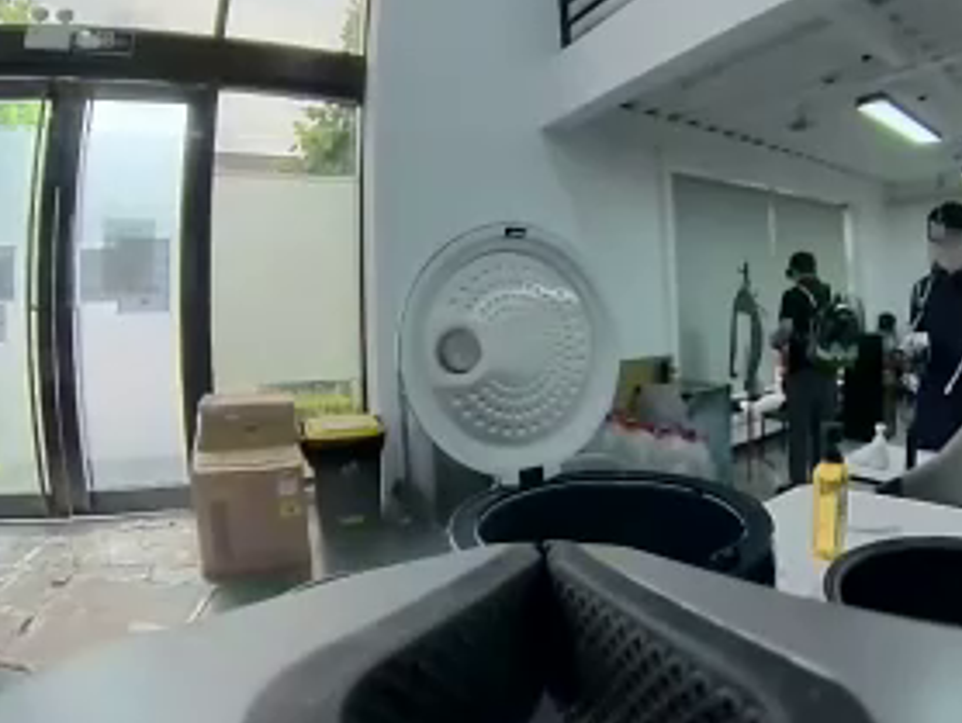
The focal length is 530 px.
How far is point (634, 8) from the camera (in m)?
3.24
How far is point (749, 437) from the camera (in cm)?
512.2
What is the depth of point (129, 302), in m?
2.88
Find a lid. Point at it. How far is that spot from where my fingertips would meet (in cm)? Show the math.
Where the fingertips would meet: at (583, 533), depth ≈ 11.0 cm
Lid: at (503, 347), depth ≈ 59.3 cm
Ahead = object depth - fingertip depth = 59.3 - 11.0 = 48.3 cm
Right of the fingertips ≈ -5.7 cm
Down from the fingertips ≈ 1.1 cm
Straight-line distance = √(ahead² + right² + down²) = √(48.3² + (-5.7)² + 1.1²) = 48.6 cm
